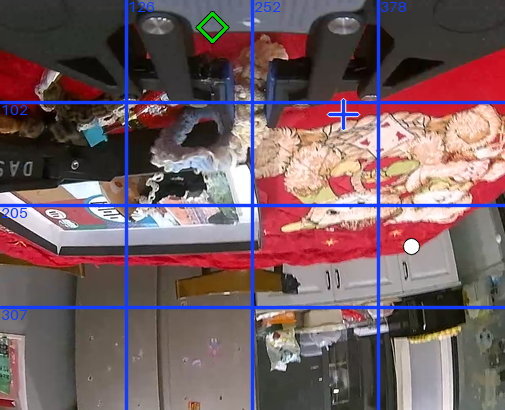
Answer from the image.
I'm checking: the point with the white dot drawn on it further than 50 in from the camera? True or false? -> False
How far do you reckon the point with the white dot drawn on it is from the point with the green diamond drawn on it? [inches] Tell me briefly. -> I'd say 25.4 in.
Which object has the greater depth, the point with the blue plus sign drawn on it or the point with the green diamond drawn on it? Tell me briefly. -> I'd go with the point with the blue plus sign drawn on it.
